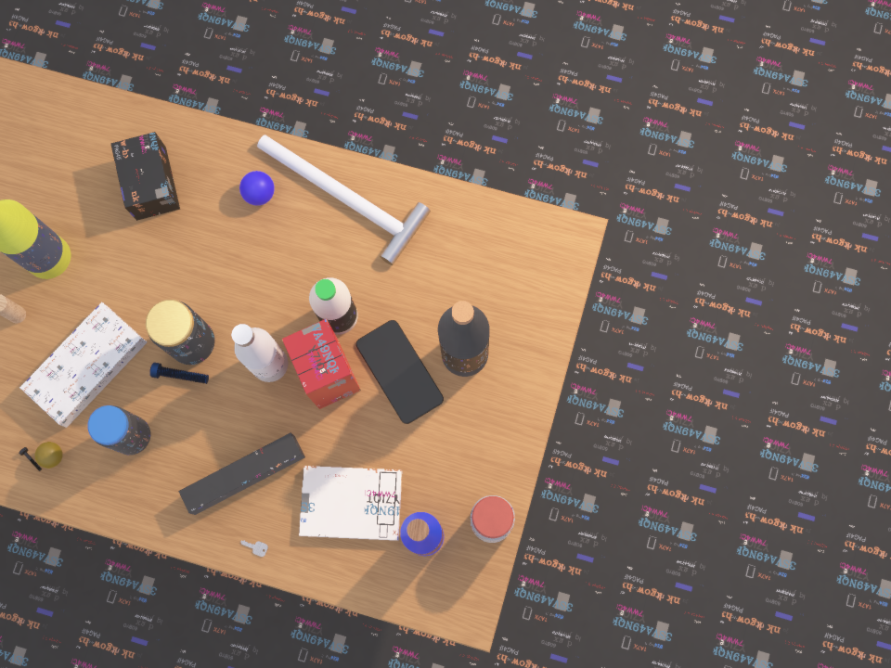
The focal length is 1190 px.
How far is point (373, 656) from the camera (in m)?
2.418
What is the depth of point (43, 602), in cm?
245.8
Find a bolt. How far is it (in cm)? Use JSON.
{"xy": [176, 374], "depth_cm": 190.5}
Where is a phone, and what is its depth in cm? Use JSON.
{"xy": [399, 371], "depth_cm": 190.9}
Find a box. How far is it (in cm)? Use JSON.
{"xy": [321, 364], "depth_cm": 176.7}
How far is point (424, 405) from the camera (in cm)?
189.6
